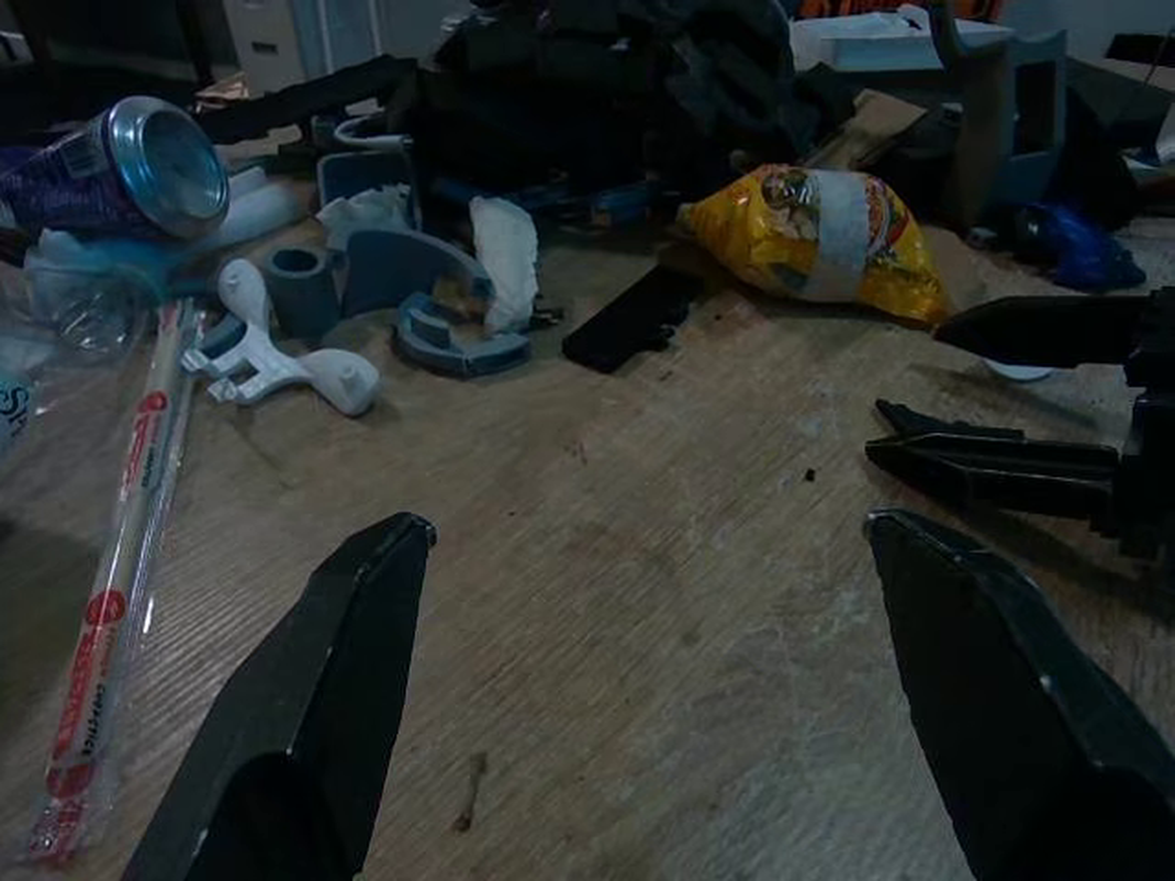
Input: Distance from the packet to the red-and-white straw wrapper, in cm?
Output: 28cm.
Input: Would a 4cm slot accommodate the packet widthwise? Return a boolean.
Output: False
Input: The packet length, in cm?
Output: 12cm.
